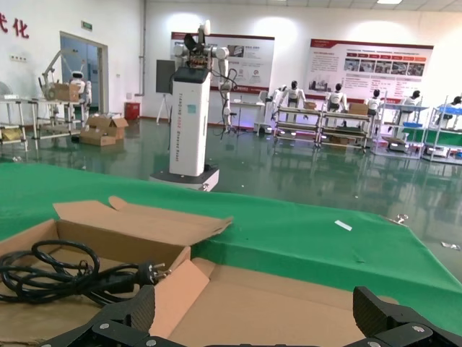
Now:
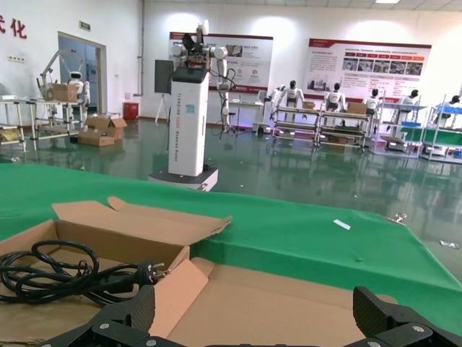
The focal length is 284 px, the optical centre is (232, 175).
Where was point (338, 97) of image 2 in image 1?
[340, 97]
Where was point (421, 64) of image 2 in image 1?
[423, 65]
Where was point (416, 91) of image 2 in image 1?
[417, 92]
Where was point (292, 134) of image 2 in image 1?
[293, 134]
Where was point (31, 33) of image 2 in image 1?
[33, 33]
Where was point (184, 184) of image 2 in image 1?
[185, 184]
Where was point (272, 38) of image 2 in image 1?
[273, 39]
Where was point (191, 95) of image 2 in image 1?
[192, 95]
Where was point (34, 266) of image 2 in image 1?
[34, 266]
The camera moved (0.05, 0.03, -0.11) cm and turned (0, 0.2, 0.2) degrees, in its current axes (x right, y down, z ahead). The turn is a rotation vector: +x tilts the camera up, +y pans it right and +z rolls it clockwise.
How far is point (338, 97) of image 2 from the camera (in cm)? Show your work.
Same point in image 1: (340, 97)
Lens distortion: small
With the camera's turn undone = (340, 97) rotated by (0, -0.2, -0.2) degrees = (339, 97)
Disparity in x = 339 − 338 = 1 px, too small to triangulate
Depth by eye ≈ 554.3 cm
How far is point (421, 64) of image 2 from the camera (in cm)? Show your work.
Same point in image 1: (423, 65)
Lens distortion: small
With the camera's turn undone = (423, 65) rotated by (0, -0.2, -0.2) degrees = (421, 65)
Disparity in y = 65 − 64 = 1 px, too small to triangulate
Depth by eye ≈ 562.8 cm
